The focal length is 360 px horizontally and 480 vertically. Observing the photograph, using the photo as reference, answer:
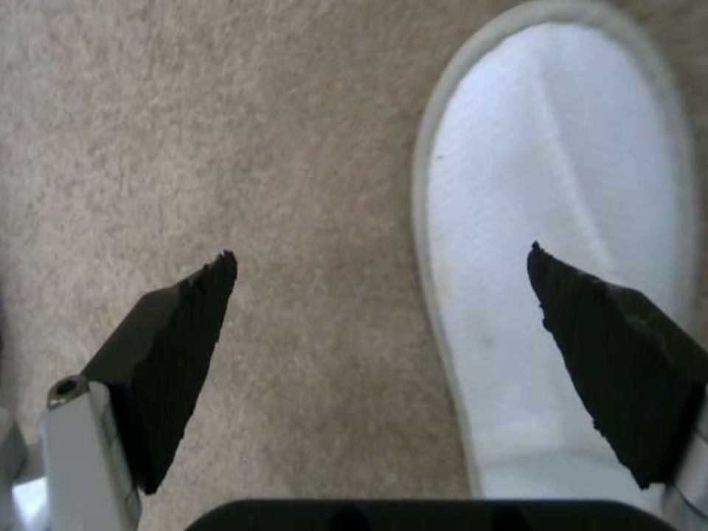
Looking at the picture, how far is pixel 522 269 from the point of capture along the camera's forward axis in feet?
0.504

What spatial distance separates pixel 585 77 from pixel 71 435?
6.88 inches

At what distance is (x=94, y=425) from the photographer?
6.6 centimetres

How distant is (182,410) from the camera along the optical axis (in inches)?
3.59

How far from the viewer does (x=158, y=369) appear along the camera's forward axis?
81 mm

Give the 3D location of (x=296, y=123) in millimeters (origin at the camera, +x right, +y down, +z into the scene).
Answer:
(-33, -61, 203)

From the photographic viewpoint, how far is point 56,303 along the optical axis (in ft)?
0.989

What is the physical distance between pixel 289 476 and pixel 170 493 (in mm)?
125

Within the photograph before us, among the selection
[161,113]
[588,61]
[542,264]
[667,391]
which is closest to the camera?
[667,391]

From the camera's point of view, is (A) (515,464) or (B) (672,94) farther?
(A) (515,464)

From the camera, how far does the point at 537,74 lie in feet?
0.451

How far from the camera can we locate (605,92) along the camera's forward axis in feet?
0.451

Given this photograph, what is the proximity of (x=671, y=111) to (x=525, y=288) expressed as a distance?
0.076 m

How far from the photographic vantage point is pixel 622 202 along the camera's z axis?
0.466 ft

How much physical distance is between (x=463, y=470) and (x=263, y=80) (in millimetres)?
209

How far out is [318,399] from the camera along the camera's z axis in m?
0.241

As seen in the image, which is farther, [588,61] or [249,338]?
[249,338]

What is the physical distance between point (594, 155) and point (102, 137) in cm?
28.9

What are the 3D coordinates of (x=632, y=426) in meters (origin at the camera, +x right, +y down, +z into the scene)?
(0.063, 0.027, 0.082)

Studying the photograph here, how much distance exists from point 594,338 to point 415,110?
0.394ft

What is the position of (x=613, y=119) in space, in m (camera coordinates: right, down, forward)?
(0.100, -0.043, 0.139)

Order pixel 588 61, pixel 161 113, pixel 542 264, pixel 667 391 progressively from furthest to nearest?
pixel 161 113
pixel 588 61
pixel 542 264
pixel 667 391
